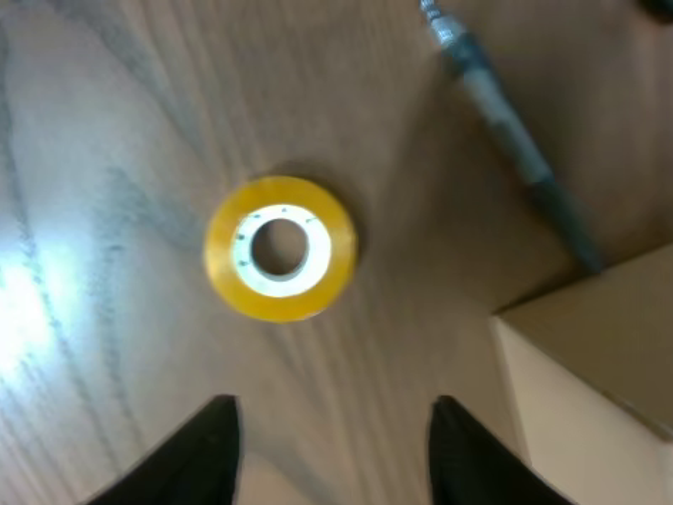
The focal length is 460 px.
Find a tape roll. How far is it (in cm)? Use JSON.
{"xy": [272, 298], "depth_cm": 17.7}
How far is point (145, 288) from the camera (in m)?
0.186
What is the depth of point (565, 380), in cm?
16.6
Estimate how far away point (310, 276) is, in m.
0.178
